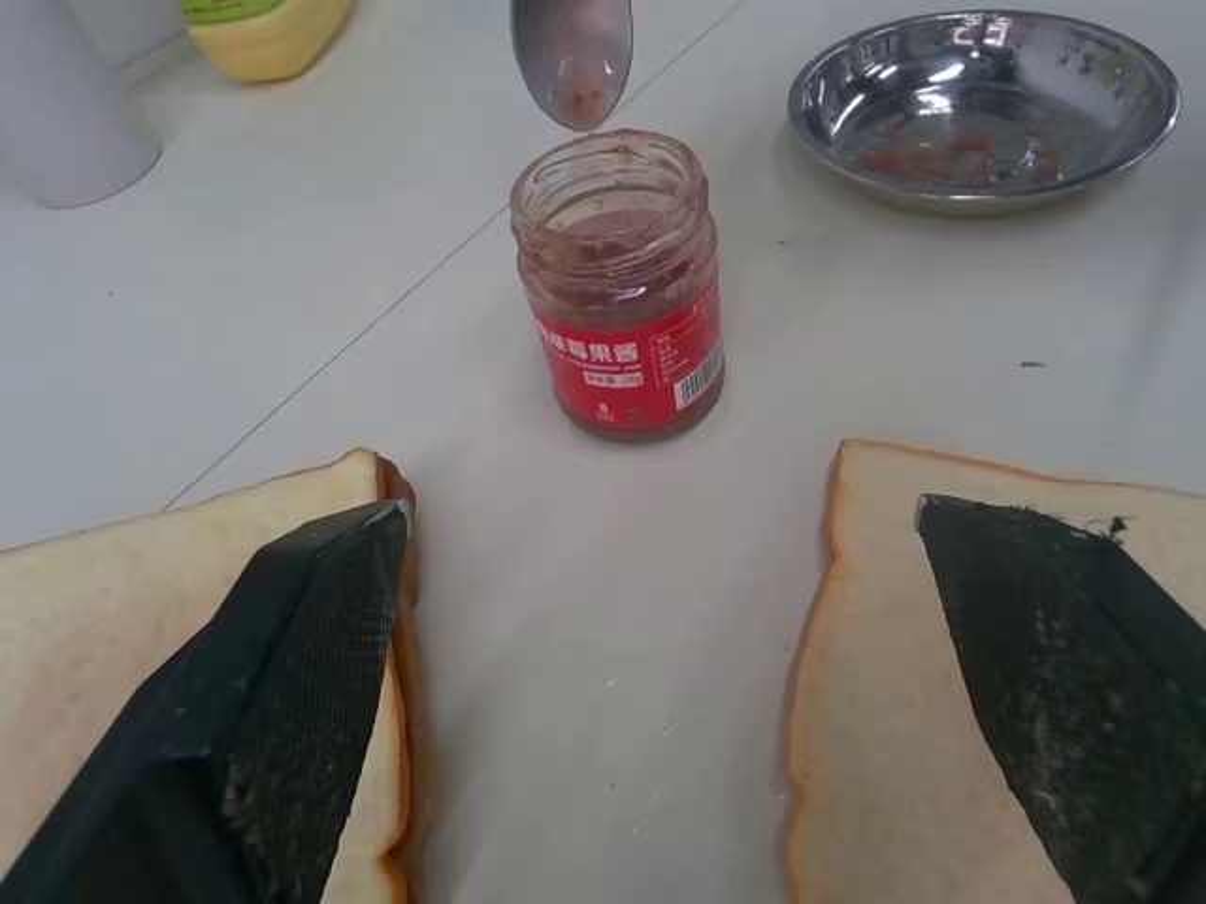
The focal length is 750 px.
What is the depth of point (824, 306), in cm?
27.1
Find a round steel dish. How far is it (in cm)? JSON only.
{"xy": [986, 112], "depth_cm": 31.5}
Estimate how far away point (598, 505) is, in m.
0.234
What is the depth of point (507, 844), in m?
0.179
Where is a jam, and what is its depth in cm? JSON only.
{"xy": [643, 243], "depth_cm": 19.1}
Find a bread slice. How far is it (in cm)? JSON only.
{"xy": [907, 818], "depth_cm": 16.3}
